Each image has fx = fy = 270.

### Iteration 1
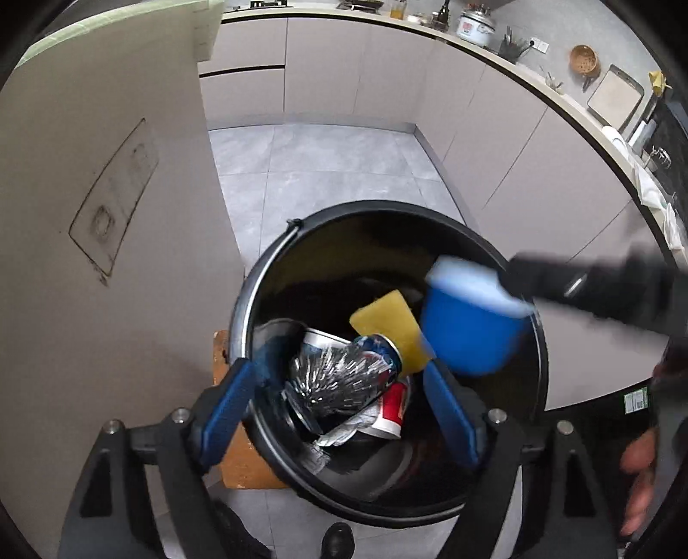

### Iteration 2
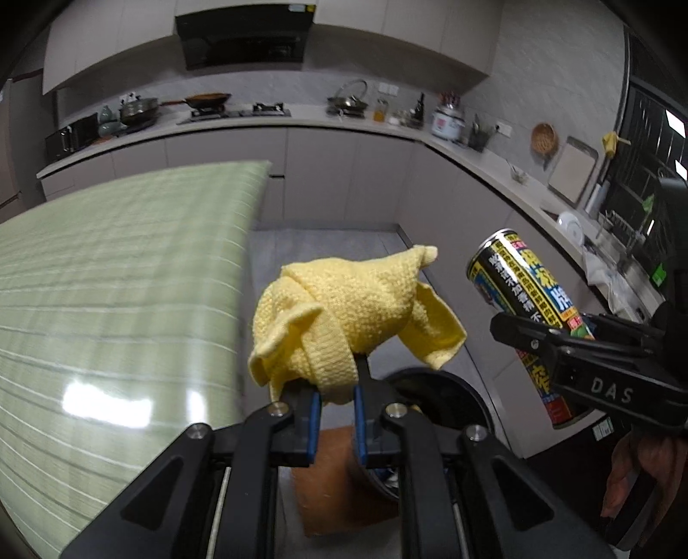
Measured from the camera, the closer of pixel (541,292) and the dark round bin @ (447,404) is pixel (541,292).
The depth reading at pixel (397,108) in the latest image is 172.7 centimetres.
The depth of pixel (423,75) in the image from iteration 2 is 149.8 centimetres.
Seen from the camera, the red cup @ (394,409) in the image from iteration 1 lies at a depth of 29.9 centimetres.
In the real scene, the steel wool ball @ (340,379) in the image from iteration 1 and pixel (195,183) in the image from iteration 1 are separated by 43.1 centimetres, point to point.
